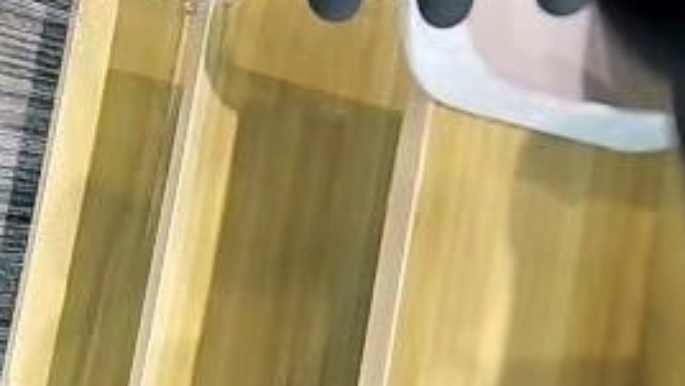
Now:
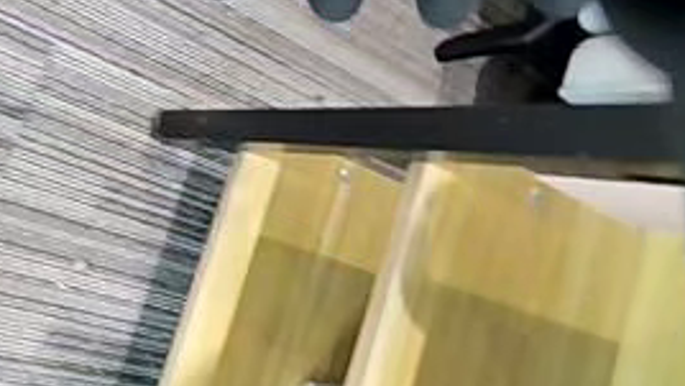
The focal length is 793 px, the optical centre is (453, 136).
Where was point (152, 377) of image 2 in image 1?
[39, 215]
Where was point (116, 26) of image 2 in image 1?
out of view
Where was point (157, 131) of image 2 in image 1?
out of view
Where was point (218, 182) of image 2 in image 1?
[75, 31]
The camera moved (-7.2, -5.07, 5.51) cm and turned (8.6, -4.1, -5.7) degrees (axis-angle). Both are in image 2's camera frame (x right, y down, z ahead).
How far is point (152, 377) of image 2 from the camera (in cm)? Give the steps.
Match in image 1: (39, 215)
Lens distortion: small
Without the rotation = (39, 215) rotated by (-8.6, 4.1, 5.7) degrees = (89, 294)
Parallax in y = 294 − 377 = -83 px
Pixels from centre = 294 − 136 = 158 px
Depth = (focal length × move down − pixels from centre × move ahead) ÷ parallax = (793 × (-5.07) − 158 × 5.51) ÷ (-83) = (-4020.51 − 870.58) ÷ (-83) = -4891.09 ÷ (-83) = 58.9 cm
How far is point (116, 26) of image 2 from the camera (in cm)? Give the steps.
Match in image 1: out of view, so can't triangulate
Depth by eye ≈ 57.3 cm
